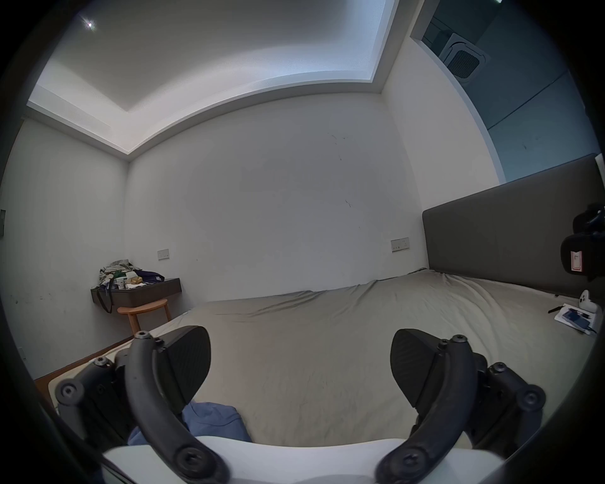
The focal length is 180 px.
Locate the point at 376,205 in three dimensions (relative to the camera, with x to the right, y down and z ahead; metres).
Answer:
(0.602, -0.310, 1.366)

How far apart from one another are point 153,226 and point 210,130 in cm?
117.4

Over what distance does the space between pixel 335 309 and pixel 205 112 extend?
2106 mm

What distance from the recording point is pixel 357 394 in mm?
314

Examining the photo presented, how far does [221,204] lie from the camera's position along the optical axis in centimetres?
143.0

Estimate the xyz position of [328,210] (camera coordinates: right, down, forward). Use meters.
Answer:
(0.201, -0.257, 1.388)

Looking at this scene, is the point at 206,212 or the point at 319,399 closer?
the point at 319,399

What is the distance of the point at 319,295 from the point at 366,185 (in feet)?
3.115

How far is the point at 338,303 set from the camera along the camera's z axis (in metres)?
1.004

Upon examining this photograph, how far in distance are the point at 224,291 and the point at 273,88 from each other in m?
1.952

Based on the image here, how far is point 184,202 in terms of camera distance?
4.748 ft

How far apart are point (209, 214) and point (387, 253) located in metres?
1.548

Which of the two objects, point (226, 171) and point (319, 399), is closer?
point (319, 399)

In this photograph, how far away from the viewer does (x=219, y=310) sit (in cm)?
115.3

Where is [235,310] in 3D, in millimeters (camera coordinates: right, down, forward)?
(-462, 460, 1121)

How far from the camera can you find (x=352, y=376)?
38.7cm

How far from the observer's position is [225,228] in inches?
56.04

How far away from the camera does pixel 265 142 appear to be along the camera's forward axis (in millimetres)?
1429

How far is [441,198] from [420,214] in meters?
0.283

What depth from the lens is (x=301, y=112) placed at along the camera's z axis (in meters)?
1.421
